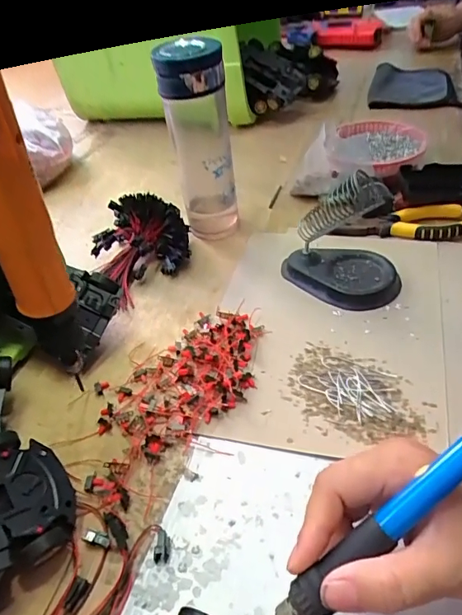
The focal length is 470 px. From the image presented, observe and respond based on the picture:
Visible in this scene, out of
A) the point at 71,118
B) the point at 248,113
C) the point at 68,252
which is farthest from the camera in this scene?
the point at 71,118

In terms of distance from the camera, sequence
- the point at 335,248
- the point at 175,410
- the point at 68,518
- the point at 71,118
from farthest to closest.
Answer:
the point at 71,118
the point at 335,248
the point at 175,410
the point at 68,518

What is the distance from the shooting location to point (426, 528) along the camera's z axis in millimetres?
208

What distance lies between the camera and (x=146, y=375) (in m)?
0.414

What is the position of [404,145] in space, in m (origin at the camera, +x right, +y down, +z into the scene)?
(0.229, -0.214, 0.618)

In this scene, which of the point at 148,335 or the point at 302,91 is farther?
the point at 302,91

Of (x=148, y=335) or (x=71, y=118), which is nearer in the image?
(x=148, y=335)

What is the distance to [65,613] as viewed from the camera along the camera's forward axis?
0.283m

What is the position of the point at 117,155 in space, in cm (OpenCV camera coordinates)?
(-18.5, -24.8, 76.2)

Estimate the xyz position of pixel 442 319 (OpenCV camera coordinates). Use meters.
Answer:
(0.189, 0.011, 0.417)

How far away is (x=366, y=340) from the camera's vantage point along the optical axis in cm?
41.7

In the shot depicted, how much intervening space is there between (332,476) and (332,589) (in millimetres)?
47

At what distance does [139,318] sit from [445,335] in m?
0.289

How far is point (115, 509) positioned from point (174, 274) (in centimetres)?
26.6

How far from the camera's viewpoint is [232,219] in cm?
57.7

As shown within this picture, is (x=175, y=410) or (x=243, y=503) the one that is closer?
(x=243, y=503)

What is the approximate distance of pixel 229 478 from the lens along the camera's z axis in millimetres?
336

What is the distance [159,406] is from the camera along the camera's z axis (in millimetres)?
384

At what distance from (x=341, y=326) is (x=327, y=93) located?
1.978 feet

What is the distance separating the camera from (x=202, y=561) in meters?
0.296

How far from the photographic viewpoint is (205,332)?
1.423ft

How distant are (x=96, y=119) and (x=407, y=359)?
80.1cm

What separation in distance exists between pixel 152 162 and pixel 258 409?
0.463m
